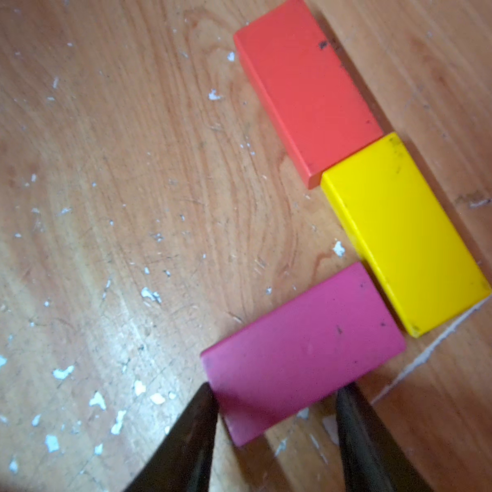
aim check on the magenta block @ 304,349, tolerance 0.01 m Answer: no
